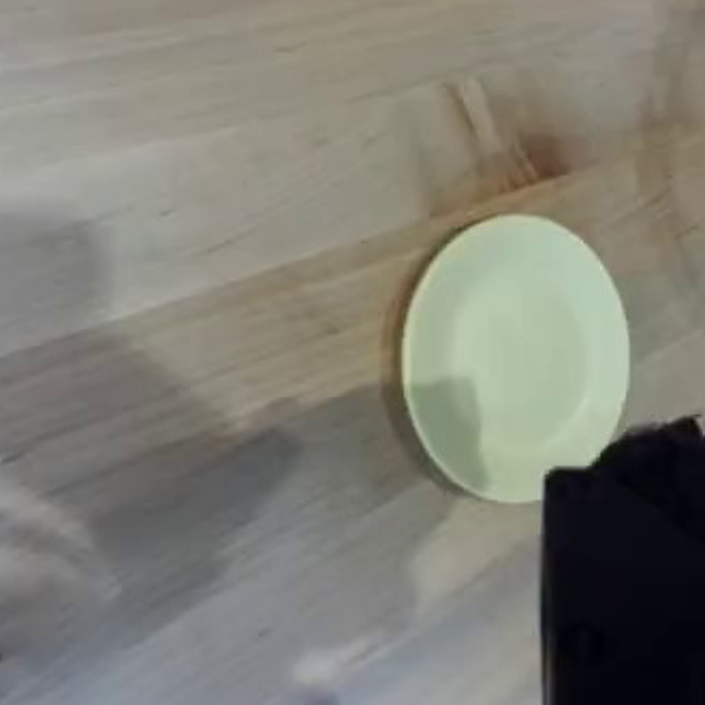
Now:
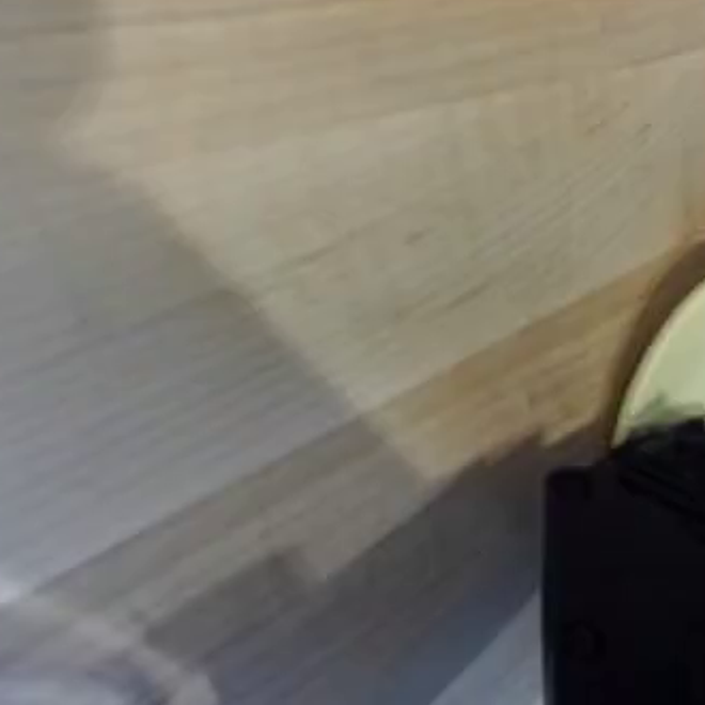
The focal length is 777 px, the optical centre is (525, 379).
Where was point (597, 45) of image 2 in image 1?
[307, 94]
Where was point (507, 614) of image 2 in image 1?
[291, 464]
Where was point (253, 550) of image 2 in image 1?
[66, 382]
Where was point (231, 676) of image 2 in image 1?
[58, 454]
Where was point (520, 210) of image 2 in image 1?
[253, 196]
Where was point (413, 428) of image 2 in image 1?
[181, 325]
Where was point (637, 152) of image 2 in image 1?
[364, 157]
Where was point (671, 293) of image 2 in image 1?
[428, 253]
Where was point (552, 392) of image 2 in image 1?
[307, 314]
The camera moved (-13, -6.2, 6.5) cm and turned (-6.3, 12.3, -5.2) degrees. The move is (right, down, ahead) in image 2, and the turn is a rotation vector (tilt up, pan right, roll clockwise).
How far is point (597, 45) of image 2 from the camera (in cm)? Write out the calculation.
Match in image 1: (307, 94)
Lens distortion: small
With the camera's turn undone = (307, 94) rotated by (6.3, -12.3, 5.2) degrees = (131, -69)
Shift in x = 131 − 597 = -466 px
Pixels from centre = 131 − 525 = -394 px
Depth = (focal length × move right − pixels from centre × move ahead) / shift = (777 × (-13) − (-394) × 6.5) / (-466) = (-10101 − (-2561)) / (-466) = -7540 / (-466) = 16.2 cm
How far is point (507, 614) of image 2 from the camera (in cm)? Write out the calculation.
Match in image 1: (291, 464)
Lens distortion: small
With the camera's turn undone = (291, 464) rotated by (6.3, -12.3, 5.2) degrees = (91, 350)
Shift in x = 91 − 507 = -416 px
Pixels from centre = 91 − 525 = -434 px
Depth = (focal length × move right − pixels from centre × move ahead) / shift = (777 × (-13) − (-434) × 6.5) / (-416) = (-10101 − (-2821)) / (-416) = -7280 / (-416) = 17.5 cm
